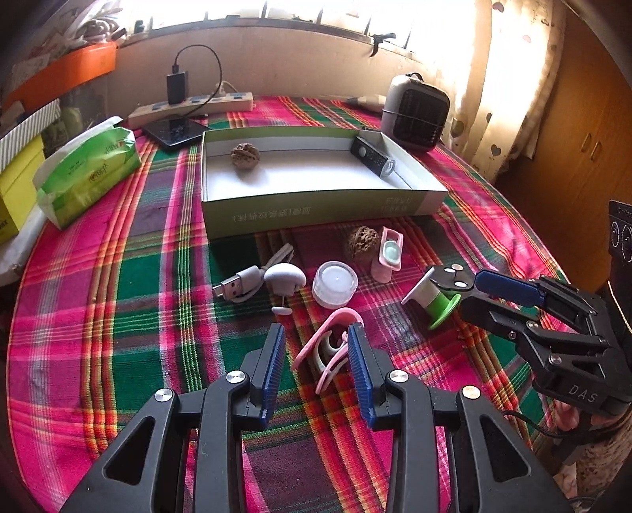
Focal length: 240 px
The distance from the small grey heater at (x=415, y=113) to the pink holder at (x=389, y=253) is 31.2 cm.
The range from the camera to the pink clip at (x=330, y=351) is 12.7 cm.
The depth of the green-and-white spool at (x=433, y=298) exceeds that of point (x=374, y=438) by 4.0 cm.
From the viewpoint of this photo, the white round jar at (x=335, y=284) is 15.0 cm away.
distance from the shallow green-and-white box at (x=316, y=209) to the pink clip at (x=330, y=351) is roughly 11.0 cm
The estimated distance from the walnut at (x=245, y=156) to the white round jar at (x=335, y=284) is 16.6 cm.
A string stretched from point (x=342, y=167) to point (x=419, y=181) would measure 9.6 cm.
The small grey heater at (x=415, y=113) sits 32.1 cm from the camera.
